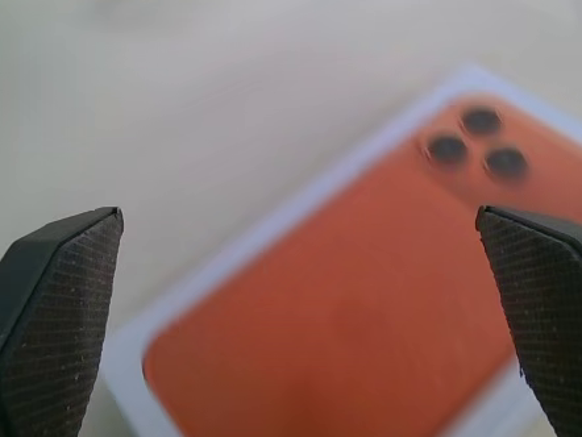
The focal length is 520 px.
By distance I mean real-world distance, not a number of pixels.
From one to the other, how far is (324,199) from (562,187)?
0.260 ft

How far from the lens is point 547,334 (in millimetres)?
84

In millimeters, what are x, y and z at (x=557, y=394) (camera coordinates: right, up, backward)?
(39, -26, -81)

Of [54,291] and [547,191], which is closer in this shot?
[54,291]

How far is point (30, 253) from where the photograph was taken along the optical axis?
2.80 inches

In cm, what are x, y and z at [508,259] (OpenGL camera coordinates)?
(3.8, -0.7, -9.5)

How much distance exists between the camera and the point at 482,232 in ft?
0.34

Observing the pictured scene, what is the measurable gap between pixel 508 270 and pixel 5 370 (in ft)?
0.27

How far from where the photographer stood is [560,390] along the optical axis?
0.264ft

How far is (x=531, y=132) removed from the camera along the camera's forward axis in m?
0.19

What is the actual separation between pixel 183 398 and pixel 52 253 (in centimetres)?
8.7

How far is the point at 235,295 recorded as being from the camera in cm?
16.4

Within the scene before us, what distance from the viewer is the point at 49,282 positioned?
0.219ft

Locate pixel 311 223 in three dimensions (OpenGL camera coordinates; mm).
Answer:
(7, -1, -178)

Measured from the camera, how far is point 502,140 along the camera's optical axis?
191 mm

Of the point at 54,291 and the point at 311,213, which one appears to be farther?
the point at 311,213

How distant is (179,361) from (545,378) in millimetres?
101

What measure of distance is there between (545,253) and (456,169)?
0.347 ft

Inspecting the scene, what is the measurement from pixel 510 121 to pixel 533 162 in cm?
2.0

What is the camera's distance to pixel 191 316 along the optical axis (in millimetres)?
162
